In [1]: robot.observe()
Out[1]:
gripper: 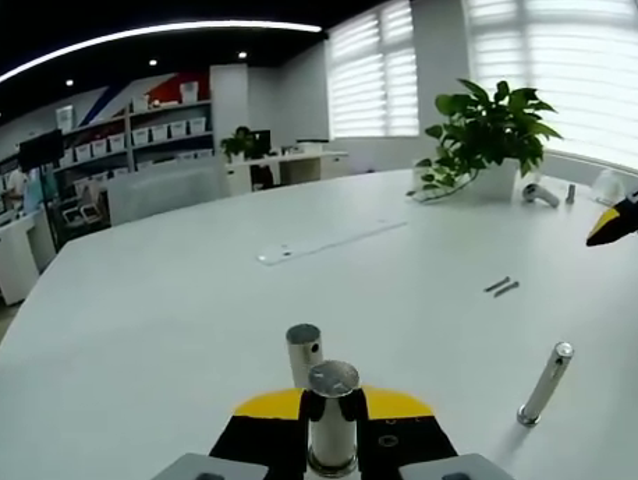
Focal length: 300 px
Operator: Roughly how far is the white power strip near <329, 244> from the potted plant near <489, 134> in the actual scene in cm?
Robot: approx. 57 cm
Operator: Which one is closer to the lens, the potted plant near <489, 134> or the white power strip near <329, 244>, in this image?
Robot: the white power strip
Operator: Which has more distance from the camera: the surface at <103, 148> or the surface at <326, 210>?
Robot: the surface at <103, 148>
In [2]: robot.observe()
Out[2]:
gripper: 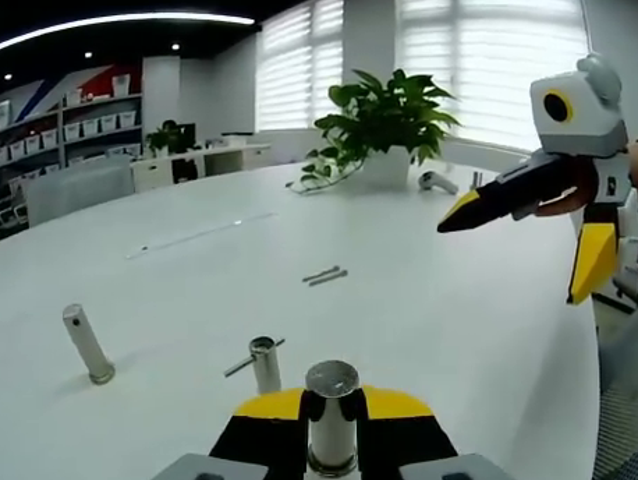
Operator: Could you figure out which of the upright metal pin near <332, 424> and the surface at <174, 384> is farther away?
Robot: the surface at <174, 384>
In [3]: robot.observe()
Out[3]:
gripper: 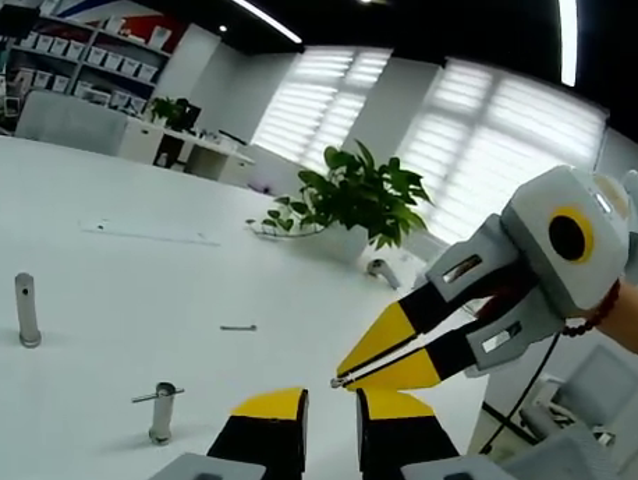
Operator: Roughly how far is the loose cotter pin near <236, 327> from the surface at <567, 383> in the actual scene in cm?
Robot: approx. 195 cm
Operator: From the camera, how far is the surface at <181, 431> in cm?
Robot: approx. 18 cm
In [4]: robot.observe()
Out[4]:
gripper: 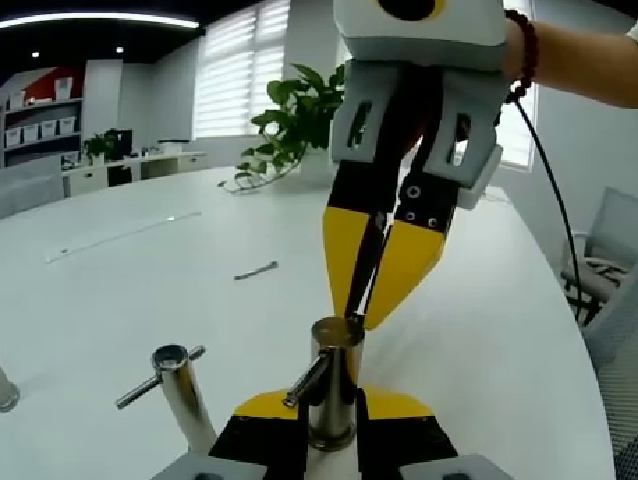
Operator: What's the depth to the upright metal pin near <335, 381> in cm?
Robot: approx. 10 cm
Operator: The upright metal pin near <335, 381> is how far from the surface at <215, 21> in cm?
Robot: approx. 477 cm
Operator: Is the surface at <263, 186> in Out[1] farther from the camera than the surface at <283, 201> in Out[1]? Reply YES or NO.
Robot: YES
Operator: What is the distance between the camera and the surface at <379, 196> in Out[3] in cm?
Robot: approx. 81 cm
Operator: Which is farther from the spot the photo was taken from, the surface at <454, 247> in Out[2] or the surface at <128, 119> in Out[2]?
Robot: the surface at <128, 119> in Out[2]
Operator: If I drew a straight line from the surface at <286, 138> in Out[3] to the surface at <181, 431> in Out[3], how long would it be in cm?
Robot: approx. 392 cm
